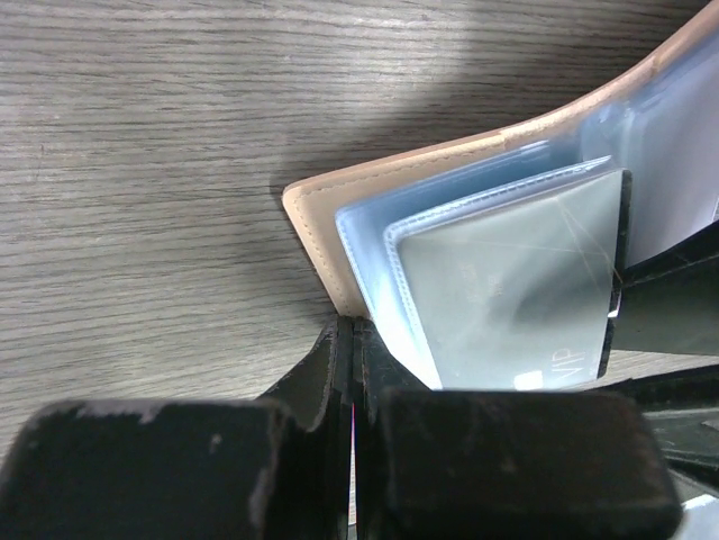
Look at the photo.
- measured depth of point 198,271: 12.5 centimetres
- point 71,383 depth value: 13.1 centimetres
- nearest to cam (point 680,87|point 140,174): point 140,174
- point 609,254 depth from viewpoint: 11.5 centimetres
